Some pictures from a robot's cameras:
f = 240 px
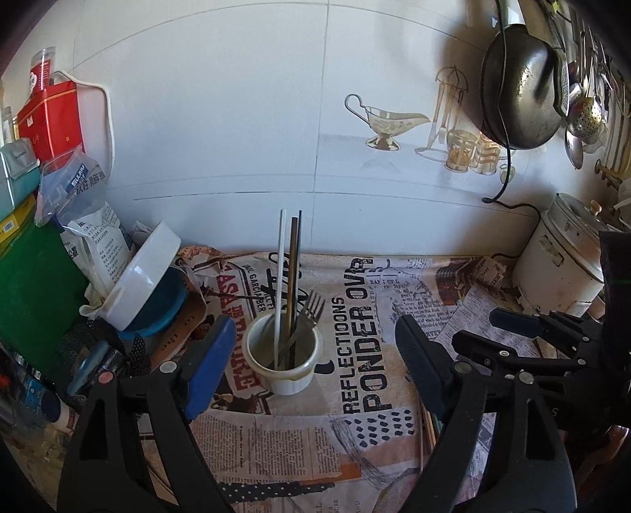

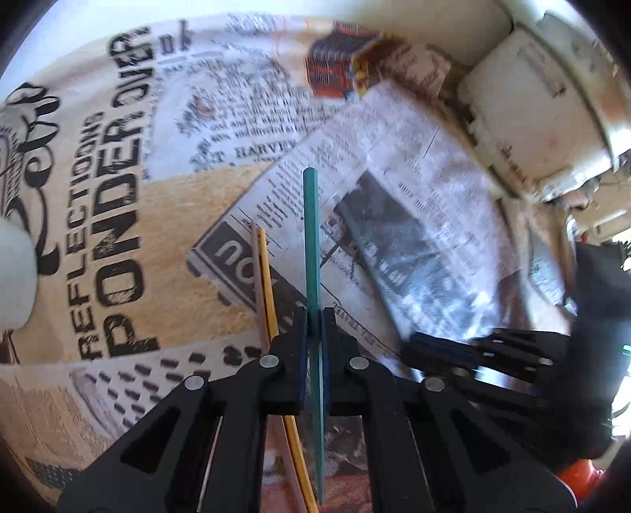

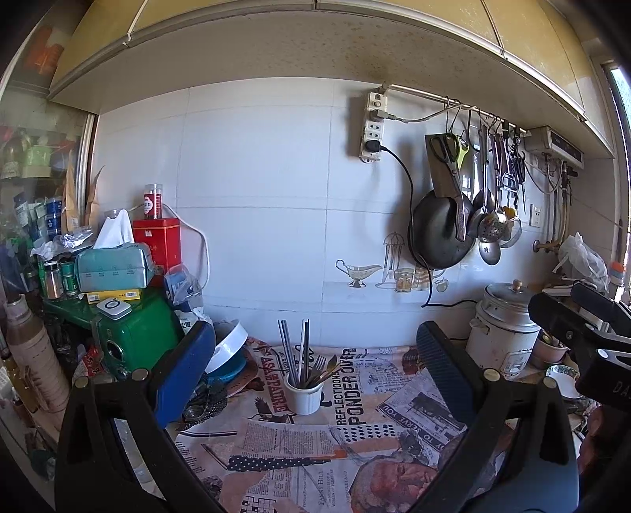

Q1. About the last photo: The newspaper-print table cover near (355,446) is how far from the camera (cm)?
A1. Its depth is about 39.6 centimetres.

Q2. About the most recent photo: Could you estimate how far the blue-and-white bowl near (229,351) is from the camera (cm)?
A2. 52.2 centimetres.

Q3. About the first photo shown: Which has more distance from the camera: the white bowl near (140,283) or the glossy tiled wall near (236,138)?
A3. Probably the glossy tiled wall.

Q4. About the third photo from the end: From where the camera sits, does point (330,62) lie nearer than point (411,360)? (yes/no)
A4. No

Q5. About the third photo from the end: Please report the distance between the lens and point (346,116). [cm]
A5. Approximately 29.9 centimetres.

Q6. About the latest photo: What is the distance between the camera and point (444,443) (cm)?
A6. It's about 36.5 centimetres away.

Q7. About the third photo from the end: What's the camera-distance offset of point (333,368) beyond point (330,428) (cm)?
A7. It's 7.2 centimetres farther away.

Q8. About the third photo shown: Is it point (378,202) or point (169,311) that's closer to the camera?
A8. That would be point (169,311).

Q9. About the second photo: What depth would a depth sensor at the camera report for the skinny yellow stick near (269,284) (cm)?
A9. 14.5 centimetres or so.

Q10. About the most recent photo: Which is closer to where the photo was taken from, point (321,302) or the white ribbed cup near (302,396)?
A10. the white ribbed cup near (302,396)

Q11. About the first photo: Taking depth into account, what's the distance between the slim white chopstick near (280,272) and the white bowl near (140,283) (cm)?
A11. Roughly 18.1 centimetres in a straight line.

